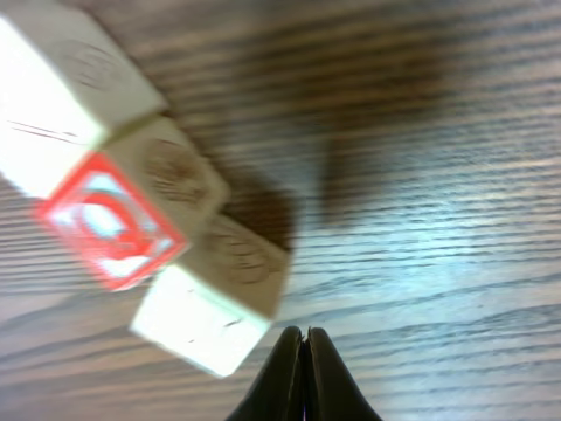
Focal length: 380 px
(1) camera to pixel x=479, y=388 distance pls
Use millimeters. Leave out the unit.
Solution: 132
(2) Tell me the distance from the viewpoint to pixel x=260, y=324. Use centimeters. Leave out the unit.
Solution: 9.6
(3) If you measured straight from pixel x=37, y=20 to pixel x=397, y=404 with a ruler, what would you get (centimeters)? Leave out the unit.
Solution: 16.4
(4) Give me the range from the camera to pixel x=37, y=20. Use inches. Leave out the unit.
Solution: 3.3
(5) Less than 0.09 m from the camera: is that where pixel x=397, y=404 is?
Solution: Nope
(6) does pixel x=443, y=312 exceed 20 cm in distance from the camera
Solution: Nope
